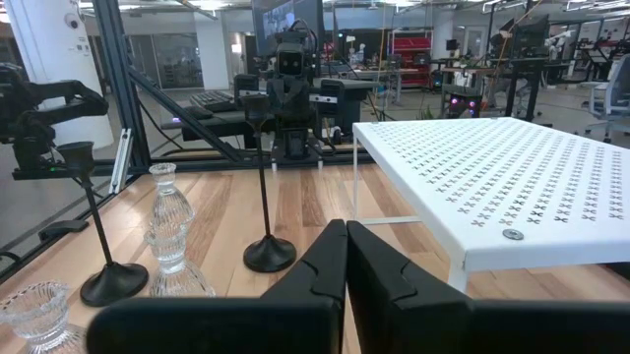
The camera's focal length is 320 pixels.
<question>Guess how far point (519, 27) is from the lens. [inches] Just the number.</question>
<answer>144.9</answer>
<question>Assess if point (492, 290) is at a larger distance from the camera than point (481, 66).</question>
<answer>No.</answer>
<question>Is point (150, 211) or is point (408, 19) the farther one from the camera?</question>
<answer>point (408, 19)</answer>
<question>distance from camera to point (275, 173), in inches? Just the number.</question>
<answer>28.1</answer>
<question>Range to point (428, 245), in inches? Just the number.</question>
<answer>16.9</answer>
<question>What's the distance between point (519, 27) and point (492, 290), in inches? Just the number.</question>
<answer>173.2</answer>
